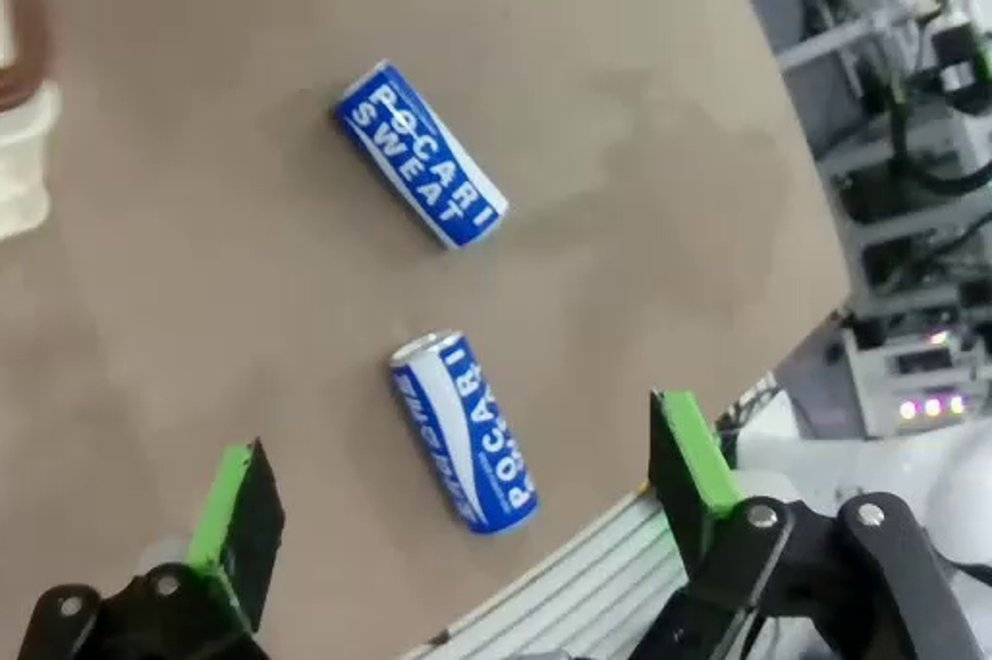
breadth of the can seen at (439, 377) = 5.6 cm.
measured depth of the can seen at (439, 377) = 45.4 cm.
